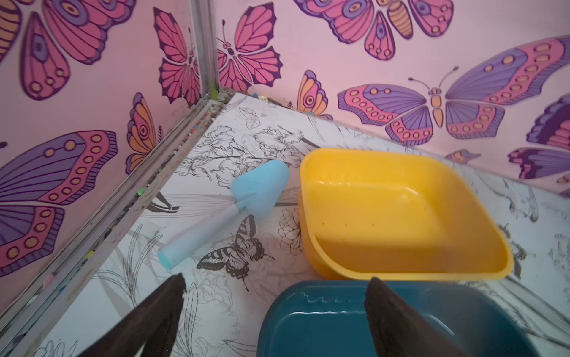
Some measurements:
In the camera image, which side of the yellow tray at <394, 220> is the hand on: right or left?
left
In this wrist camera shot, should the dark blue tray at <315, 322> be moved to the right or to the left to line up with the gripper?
left
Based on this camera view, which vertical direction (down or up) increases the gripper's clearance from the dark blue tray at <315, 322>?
up
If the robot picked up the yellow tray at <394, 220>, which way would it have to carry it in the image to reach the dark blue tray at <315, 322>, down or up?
down
